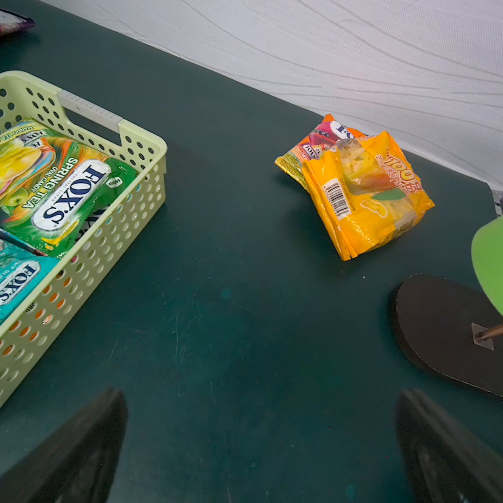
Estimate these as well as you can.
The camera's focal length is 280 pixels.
Exercise: find the lateral displacement from the fingertips to the yellow bag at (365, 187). [m] Answer in JSON. Count right as positive.
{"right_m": 0.15}

Determine the axial distance between the fingertips and the yellow bag. [m] Answer in JSON.
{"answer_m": 0.31}

